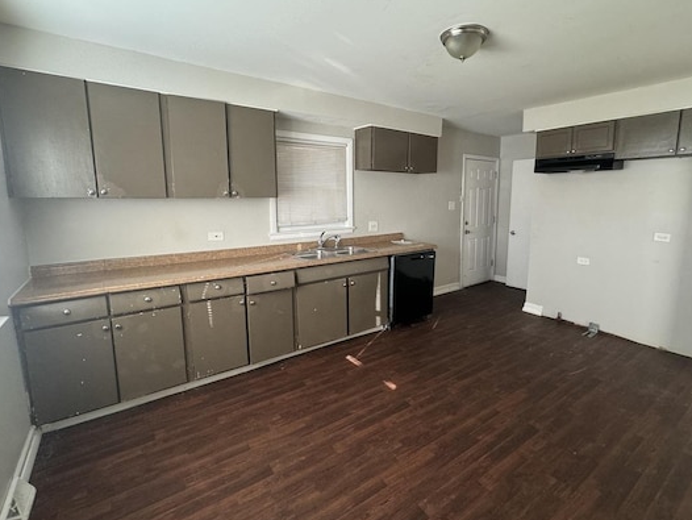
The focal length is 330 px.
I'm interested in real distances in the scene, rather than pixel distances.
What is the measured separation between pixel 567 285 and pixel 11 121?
5.10 m

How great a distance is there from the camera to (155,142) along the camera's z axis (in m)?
2.57

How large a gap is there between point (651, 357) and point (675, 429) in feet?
3.86

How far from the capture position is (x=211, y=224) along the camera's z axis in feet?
10.2

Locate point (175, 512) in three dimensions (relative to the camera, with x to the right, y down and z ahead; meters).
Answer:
(-0.81, 1.21, 1.74)

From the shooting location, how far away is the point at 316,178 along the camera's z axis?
12.0ft

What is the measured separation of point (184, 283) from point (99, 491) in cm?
123

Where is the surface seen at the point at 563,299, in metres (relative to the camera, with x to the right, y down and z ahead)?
(2.65, 0.47, 3.79)

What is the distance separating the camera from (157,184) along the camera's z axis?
103 inches

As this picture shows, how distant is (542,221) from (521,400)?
2420mm

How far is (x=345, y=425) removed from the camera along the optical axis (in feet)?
7.41

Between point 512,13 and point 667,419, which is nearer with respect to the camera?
point 512,13

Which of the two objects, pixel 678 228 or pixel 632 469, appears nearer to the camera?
pixel 632 469

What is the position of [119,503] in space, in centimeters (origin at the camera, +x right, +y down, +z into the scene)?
(-111, 120, 181)

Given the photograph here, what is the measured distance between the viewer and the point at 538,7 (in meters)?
1.60

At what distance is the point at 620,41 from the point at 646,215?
192cm

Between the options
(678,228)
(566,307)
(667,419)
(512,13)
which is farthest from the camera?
(566,307)

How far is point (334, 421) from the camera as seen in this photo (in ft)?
7.56

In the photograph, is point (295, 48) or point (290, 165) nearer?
point (295, 48)

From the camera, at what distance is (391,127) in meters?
3.74

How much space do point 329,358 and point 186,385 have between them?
1.17 metres

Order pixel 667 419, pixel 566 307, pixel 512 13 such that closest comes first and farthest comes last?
pixel 512 13
pixel 667 419
pixel 566 307

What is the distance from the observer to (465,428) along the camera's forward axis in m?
2.15
